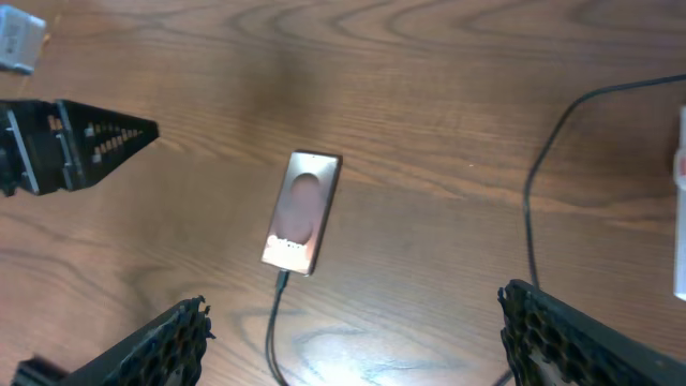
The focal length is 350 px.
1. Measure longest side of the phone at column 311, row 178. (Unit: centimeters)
16.2
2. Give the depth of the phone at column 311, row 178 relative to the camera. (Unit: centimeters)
47.8
